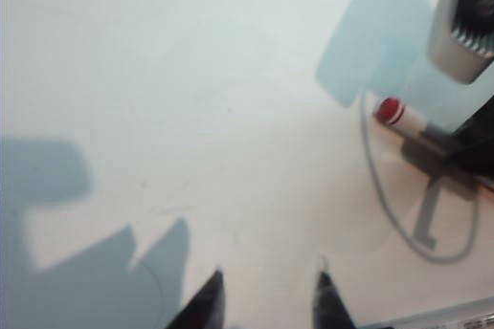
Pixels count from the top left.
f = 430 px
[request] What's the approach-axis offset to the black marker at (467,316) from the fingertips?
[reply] 10cm.
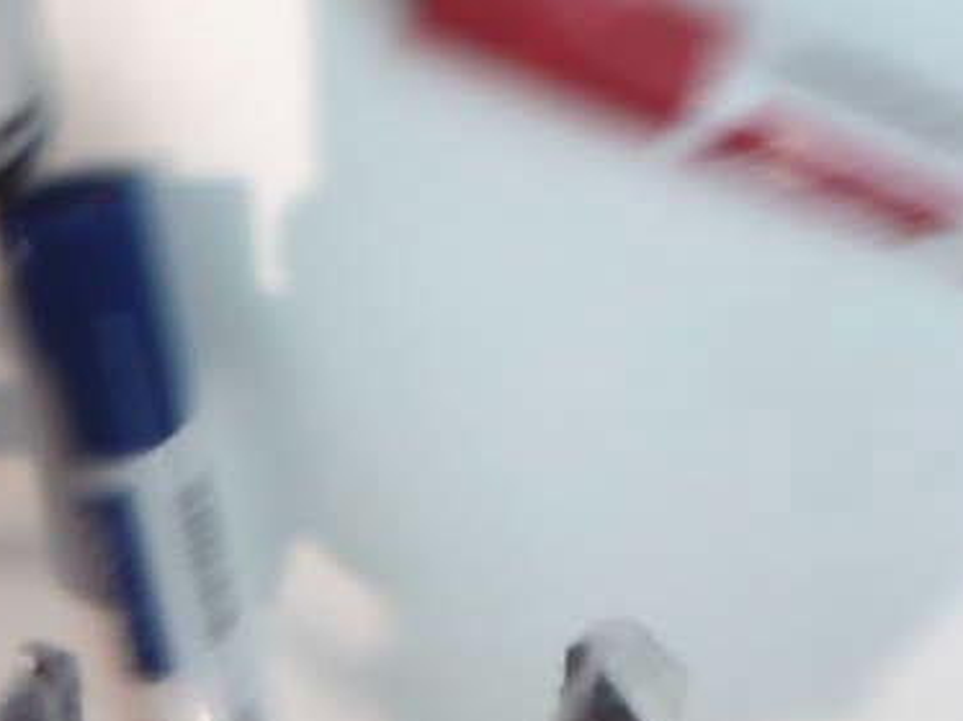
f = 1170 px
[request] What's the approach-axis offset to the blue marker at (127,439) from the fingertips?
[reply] 5cm.
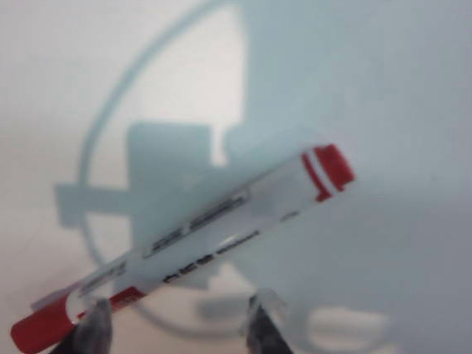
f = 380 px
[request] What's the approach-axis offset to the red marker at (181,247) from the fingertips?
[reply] 3cm.
